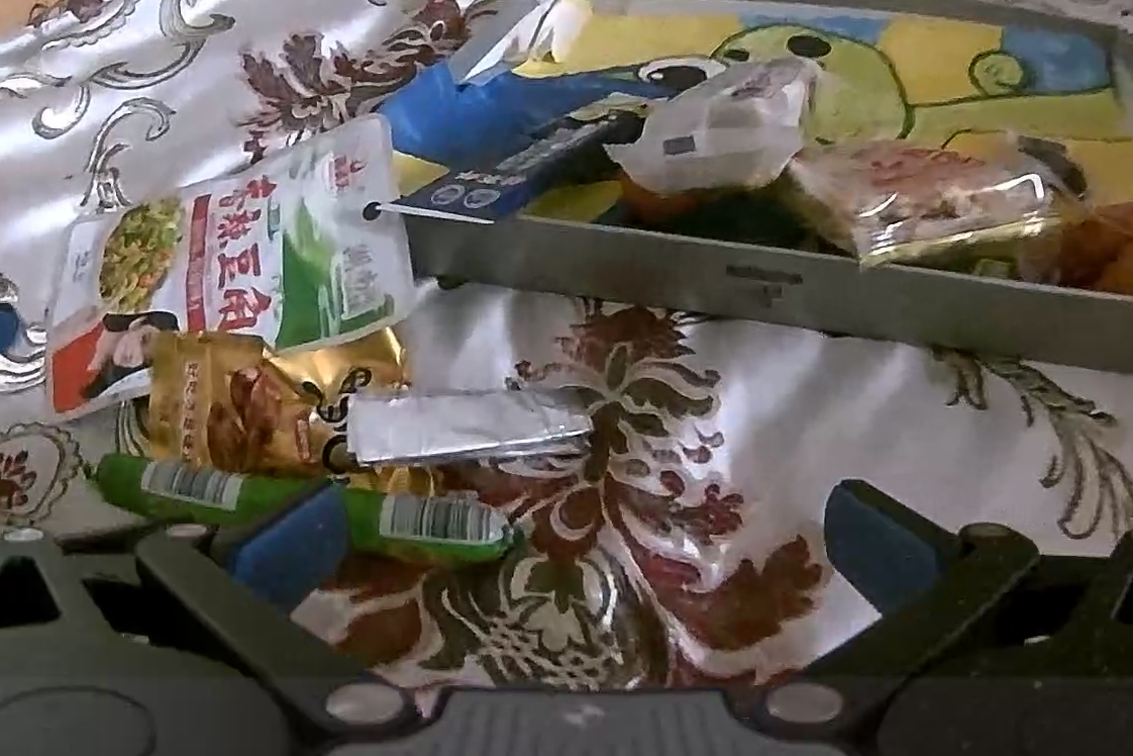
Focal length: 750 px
If a reach ended at the gold foil pouch instead of the silver sachet at (467, 426), which way must the arm go to fix it, left or right?
right
Facing the lens head-on, would the gold foil pouch be off to your left or right?
right
